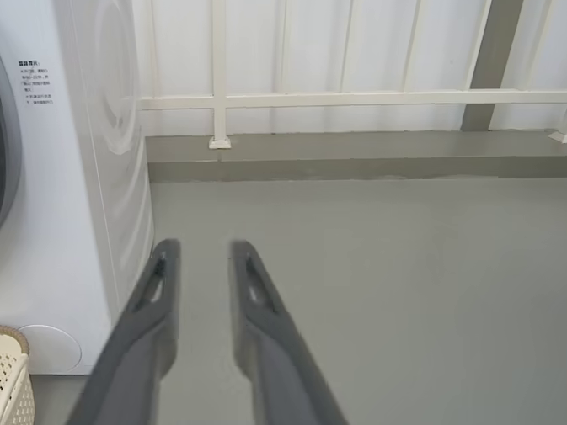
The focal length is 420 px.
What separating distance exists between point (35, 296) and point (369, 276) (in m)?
0.635

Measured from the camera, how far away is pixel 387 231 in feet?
3.489

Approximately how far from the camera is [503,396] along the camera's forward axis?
0.672 meters

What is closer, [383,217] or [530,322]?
[530,322]

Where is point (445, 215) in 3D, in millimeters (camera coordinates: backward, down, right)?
(-1143, 5, 392)

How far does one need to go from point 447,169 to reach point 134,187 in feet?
3.335

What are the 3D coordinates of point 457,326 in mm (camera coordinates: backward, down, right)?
(-797, 191, 289)

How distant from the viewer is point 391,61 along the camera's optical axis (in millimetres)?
1335

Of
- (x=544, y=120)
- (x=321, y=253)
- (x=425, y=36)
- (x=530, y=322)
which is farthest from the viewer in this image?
(x=544, y=120)

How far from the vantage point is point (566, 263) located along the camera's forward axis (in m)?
0.986

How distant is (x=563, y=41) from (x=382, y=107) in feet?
1.749

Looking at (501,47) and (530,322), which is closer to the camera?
(530,322)

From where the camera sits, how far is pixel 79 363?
57.5cm

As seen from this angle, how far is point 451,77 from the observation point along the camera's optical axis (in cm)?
141.6

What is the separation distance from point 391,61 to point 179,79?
2.138ft

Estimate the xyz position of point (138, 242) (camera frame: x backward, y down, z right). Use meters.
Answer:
(-0.721, 0.056, -0.259)

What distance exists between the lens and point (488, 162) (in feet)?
4.538

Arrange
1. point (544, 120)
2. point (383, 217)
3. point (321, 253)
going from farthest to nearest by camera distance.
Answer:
1. point (544, 120)
2. point (383, 217)
3. point (321, 253)

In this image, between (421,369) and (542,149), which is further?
(542,149)

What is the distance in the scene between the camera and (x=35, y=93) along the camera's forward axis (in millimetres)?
378

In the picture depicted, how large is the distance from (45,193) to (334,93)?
3.427 ft

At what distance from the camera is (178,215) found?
1074 mm

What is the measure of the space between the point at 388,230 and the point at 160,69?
31.34 inches
